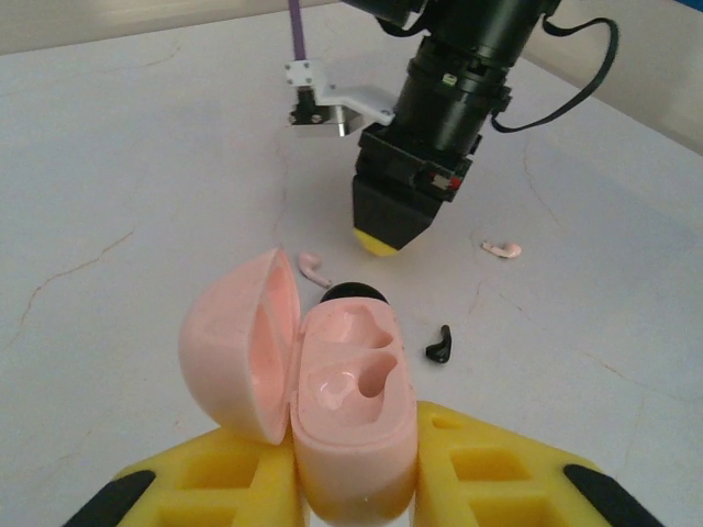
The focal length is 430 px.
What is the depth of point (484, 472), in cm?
6.8
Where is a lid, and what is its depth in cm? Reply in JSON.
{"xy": [240, 328], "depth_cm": 6.4}
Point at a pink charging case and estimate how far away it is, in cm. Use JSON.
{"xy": [335, 411], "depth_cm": 6.9}
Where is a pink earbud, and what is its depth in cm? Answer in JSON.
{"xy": [309, 262], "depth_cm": 32.1}
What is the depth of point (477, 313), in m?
0.32
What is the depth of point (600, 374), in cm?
30.7
